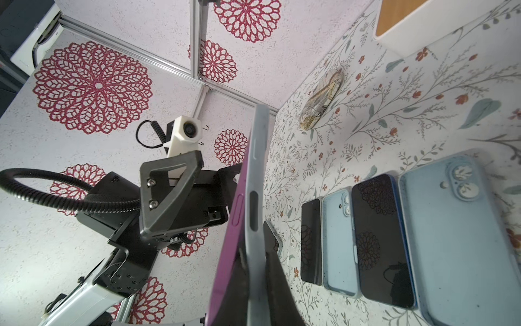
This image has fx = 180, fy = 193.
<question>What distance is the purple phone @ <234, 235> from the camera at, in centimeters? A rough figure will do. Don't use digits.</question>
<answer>Ten centimetres</answer>
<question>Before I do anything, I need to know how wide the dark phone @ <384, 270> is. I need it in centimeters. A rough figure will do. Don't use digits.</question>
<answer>Seven centimetres</answer>
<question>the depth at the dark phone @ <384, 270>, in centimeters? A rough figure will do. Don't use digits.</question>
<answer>Twenty-two centimetres</answer>
